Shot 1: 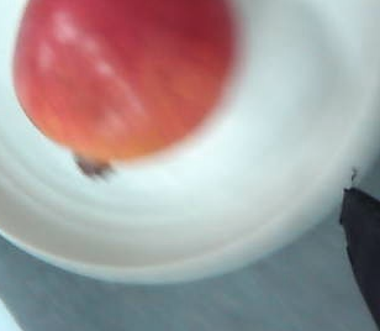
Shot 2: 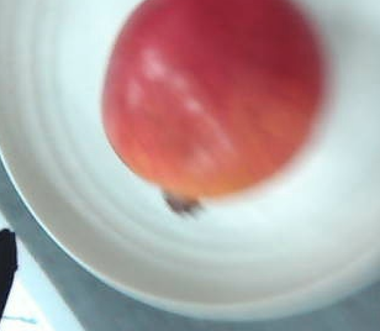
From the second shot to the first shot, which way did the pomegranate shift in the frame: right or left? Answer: left
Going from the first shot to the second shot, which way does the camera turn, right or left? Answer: left
